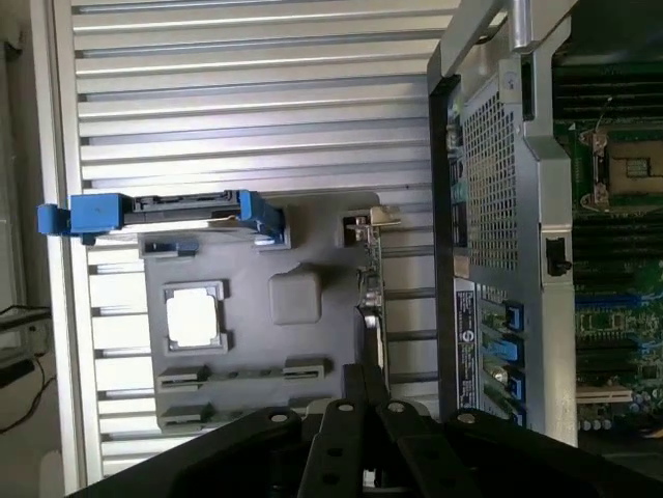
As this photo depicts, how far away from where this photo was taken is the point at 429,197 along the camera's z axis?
0.378m

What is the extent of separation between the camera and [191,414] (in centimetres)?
35.6

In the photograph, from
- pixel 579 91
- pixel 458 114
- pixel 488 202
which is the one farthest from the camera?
pixel 579 91

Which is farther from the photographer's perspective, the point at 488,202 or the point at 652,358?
the point at 652,358

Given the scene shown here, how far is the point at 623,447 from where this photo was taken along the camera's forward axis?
0.340 meters

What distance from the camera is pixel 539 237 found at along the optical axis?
0.685ft

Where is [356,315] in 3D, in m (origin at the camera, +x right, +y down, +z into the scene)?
(0.021, 0.050, 0.328)

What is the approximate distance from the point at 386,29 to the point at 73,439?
484mm

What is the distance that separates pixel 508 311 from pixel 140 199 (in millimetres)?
222

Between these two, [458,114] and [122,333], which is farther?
[122,333]

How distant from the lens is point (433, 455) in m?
0.084

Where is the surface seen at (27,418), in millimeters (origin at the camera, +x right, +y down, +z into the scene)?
(-943, 512, 1254)

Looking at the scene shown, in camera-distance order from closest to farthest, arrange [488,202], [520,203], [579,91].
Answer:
[520,203] → [488,202] → [579,91]

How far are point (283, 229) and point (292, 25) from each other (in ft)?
0.648

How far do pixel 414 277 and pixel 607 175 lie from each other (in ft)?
0.621

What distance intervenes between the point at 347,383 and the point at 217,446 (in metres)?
0.054

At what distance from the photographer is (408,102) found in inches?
14.82

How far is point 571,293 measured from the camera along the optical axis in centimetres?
20.8

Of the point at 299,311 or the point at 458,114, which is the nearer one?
the point at 299,311

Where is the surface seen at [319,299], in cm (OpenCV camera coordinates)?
(-0.6, 2.6, 23.6)

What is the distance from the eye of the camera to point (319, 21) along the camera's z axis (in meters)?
0.377

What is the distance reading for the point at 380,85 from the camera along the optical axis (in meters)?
0.377

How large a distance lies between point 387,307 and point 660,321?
0.793ft
